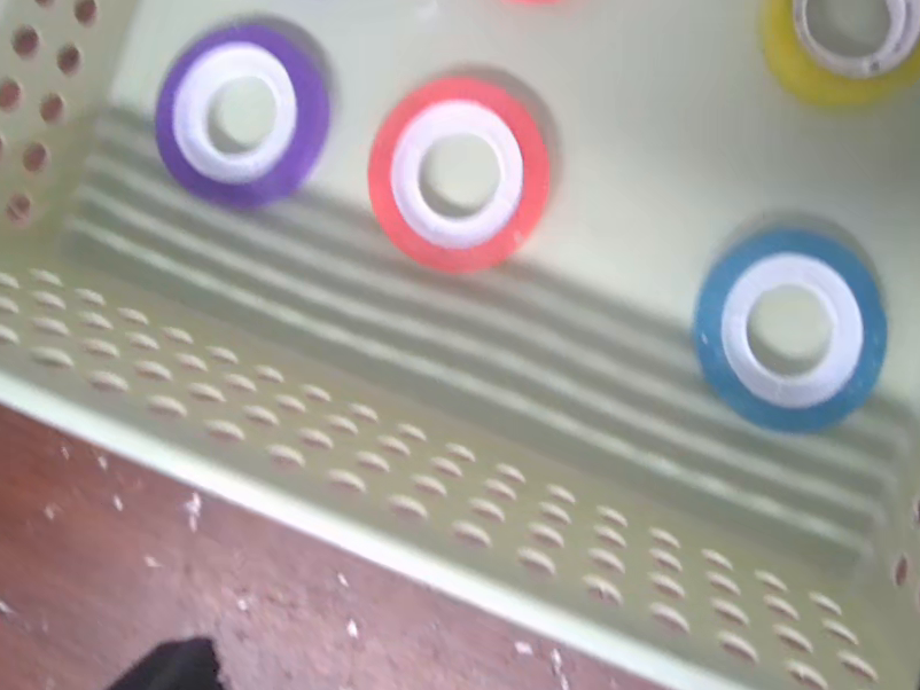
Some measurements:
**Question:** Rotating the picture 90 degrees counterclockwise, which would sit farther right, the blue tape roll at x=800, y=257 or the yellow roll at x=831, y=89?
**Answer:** the blue tape roll

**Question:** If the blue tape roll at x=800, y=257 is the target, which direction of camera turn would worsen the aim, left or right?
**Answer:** left

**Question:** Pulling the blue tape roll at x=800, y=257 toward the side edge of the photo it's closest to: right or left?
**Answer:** right

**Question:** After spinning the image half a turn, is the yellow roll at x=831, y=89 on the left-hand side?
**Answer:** yes

